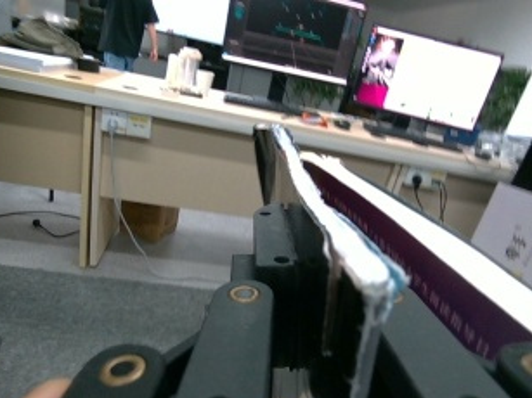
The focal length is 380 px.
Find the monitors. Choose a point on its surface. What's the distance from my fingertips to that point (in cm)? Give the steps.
Where the fingertips would meet: pixel (292, 233), depth ≈ 11.4 cm
Monitors: pixel (432, 78), depth ≈ 166.3 cm
Ahead = object depth − fingertip depth = 166.3 − 11.4 = 154.9 cm
Right of the fingertips ≈ 75.4 cm
Down from the fingertips ≈ -58.5 cm
Total distance = √(ahead² + right² + down²) = √(154.9² + 75.4² + (-58.5)²) = 181.9 cm
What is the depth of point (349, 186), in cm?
17.8
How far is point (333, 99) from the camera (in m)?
2.864
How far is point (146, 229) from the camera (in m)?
1.794
